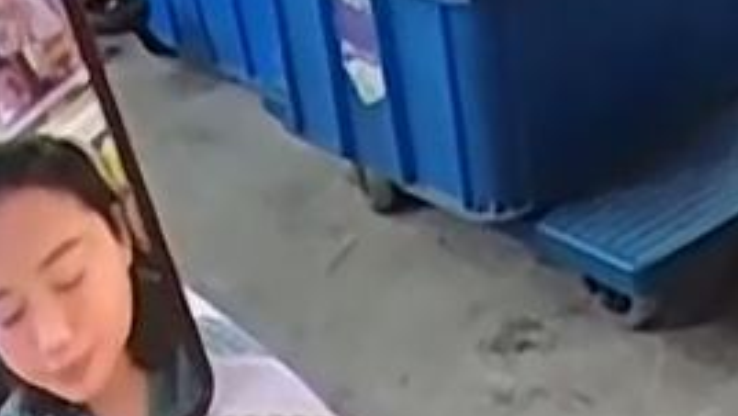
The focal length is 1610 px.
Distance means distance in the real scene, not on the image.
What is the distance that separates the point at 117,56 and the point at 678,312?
120.6 centimetres

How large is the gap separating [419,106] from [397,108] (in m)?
0.05

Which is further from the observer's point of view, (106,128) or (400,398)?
(400,398)

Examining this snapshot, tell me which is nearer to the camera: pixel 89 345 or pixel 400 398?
pixel 89 345

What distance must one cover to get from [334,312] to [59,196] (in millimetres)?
1559

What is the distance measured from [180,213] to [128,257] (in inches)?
65.11

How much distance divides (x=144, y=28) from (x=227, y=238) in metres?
0.71

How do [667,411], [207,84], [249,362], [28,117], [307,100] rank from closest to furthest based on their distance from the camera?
[28,117] < [249,362] < [667,411] < [307,100] < [207,84]

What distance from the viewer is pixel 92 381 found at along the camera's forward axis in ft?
1.39

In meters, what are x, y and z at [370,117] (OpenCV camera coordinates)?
(0.002, -0.106, 1.877)

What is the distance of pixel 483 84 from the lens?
170.1 cm

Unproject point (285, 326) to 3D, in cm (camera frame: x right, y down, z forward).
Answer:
(-10.2, 14.4, 196.3)

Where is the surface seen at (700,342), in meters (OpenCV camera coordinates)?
(0.373, 0.152, 1.795)

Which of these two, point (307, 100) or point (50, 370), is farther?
point (307, 100)

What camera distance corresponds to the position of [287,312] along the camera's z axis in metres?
1.96

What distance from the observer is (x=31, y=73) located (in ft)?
1.34

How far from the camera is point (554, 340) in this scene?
73.39 inches

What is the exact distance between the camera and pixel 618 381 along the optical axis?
1.78 m

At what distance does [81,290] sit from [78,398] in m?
0.03

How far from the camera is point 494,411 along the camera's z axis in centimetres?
178.0

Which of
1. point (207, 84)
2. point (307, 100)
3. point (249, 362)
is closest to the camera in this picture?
point (249, 362)

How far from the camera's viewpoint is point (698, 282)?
1809mm

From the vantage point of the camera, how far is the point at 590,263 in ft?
5.72
